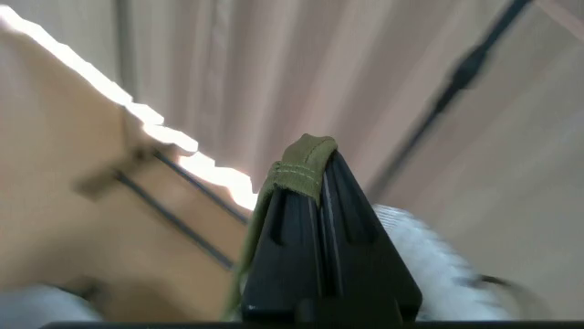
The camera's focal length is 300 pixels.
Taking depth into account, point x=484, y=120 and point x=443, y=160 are 123 millimeters apart.
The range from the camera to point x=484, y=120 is 581 millimeters.
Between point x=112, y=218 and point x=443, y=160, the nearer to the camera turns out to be point x=443, y=160.
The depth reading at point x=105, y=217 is 869 millimeters.
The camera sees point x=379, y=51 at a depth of 610 millimeters.
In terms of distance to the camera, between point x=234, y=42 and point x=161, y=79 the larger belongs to point x=161, y=79.
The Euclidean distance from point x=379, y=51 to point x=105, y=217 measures 867 millimeters.
